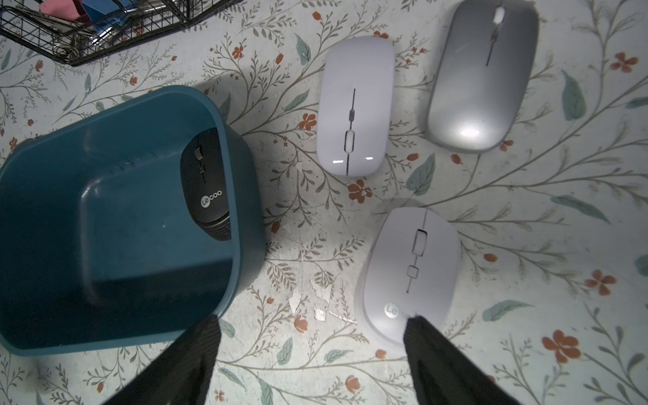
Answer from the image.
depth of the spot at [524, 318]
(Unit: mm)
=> 159
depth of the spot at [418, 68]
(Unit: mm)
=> 192
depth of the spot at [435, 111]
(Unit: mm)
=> 168
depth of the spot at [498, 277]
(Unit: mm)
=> 165
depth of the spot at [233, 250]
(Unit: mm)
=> 141
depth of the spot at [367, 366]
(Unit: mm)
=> 181
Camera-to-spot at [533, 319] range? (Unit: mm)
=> 158
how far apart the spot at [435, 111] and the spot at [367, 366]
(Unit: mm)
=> 191
